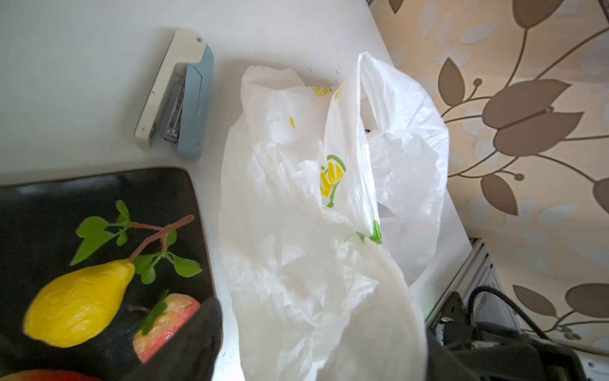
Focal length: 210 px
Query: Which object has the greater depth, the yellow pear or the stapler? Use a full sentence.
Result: When the yellow pear and the stapler are compared by camera distance, the farther is the stapler.
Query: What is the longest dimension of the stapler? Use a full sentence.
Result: The overall length of the stapler works out to 0.137 m.
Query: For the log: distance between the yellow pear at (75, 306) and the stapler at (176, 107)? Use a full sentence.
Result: The yellow pear at (75, 306) and the stapler at (176, 107) sit about 0.197 m from each other.
